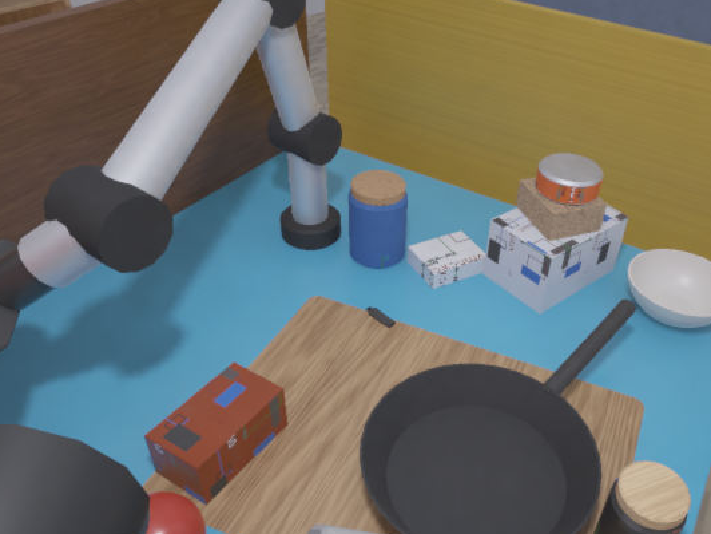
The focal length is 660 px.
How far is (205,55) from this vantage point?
26.20 inches

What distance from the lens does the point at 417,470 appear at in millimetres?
673

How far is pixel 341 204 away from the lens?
3.573 feet

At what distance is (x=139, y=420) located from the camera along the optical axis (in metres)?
0.742

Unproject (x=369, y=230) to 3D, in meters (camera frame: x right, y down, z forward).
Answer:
(0.021, -0.049, 0.907)

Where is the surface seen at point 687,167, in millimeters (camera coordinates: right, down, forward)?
(511, -154, 970)

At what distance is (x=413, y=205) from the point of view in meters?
1.086

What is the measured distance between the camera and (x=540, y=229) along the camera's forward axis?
85.2cm

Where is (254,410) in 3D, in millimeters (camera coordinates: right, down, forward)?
(-98, 142, 672)

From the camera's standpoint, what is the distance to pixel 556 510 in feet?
2.062

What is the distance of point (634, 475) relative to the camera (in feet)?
1.781

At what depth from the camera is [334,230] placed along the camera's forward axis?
0.985 m

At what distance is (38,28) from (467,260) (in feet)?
1.892
